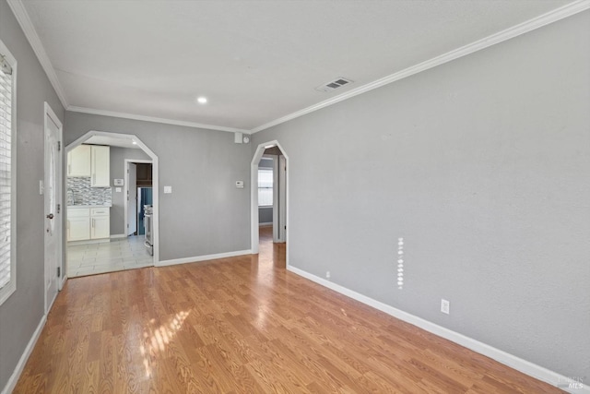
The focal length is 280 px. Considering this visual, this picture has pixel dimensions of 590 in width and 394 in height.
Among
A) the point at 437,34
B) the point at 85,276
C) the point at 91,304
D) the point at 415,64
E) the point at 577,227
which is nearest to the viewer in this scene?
the point at 577,227

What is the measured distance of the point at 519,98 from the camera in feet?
6.81

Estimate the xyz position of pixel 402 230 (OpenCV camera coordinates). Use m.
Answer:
(1.12, 0.35, 2.88)

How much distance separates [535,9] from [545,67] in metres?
0.39

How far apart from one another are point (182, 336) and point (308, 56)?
112 inches

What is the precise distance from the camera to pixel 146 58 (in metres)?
2.60

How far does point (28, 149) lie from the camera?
2197 millimetres

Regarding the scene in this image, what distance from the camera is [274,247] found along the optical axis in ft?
21.5

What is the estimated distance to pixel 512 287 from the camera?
2111mm

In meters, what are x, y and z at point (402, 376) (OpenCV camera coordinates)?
(0.79, 1.32, 2.03)

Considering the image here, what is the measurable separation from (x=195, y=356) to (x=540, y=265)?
2.71 meters

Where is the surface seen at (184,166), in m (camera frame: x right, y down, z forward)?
(-2.02, -0.56, 5.07)

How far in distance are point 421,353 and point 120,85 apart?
418 cm

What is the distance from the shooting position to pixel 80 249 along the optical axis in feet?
20.3

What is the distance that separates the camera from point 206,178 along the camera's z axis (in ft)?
17.4

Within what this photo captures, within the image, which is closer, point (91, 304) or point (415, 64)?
point (415, 64)

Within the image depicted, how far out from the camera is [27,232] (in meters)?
2.18

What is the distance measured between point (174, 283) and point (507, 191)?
4051mm

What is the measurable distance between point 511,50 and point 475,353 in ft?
7.98

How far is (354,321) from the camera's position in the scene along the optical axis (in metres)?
2.86

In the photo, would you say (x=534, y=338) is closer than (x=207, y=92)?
Yes

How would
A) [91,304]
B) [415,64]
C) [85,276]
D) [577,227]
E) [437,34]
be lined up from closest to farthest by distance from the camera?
[577,227] → [437,34] → [415,64] → [91,304] → [85,276]
